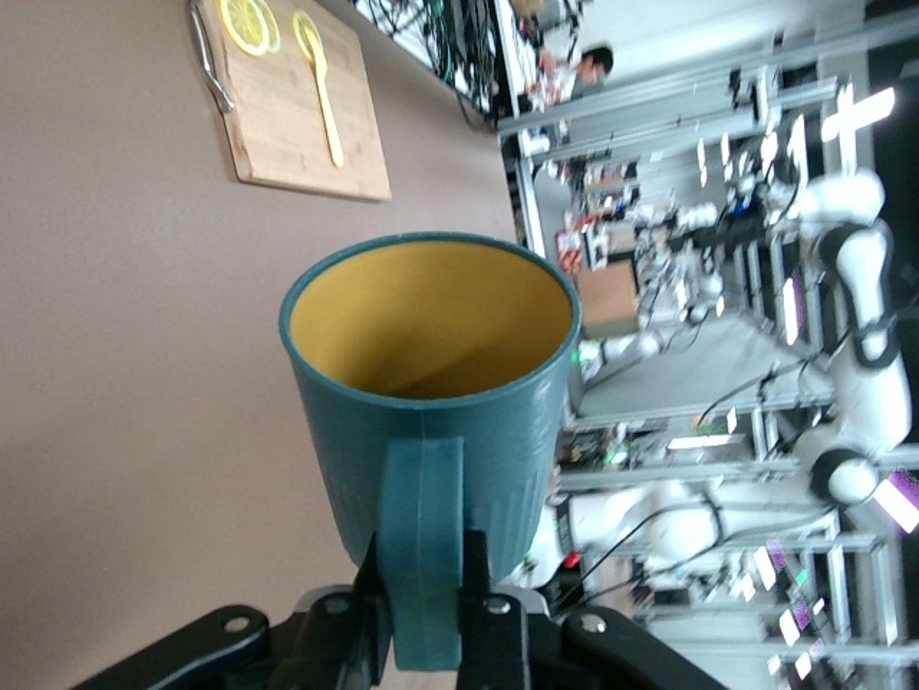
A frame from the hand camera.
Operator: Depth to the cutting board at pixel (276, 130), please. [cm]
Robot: ~57.0 cm.
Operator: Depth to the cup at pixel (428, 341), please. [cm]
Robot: ~20.2 cm.
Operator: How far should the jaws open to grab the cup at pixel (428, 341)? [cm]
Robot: ~7.2 cm.
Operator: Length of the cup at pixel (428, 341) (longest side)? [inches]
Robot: ~4.5 in.
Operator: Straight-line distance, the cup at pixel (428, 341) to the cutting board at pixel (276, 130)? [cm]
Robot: ~46.7 cm.
